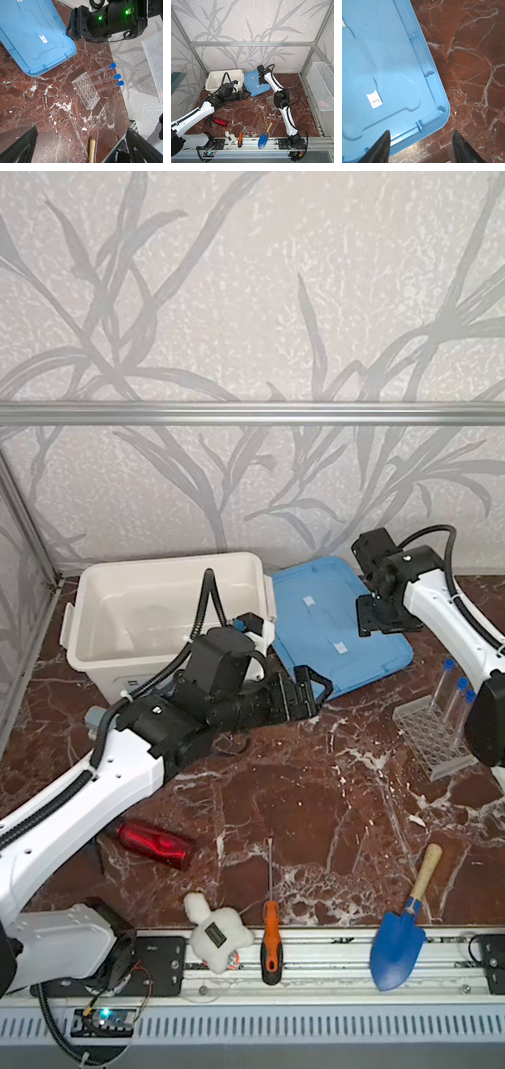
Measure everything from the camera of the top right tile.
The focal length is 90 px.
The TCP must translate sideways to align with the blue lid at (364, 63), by 10 centimetres left.
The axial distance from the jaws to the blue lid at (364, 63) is 10 centimetres.
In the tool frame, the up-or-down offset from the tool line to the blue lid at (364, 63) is 4 centimetres up.
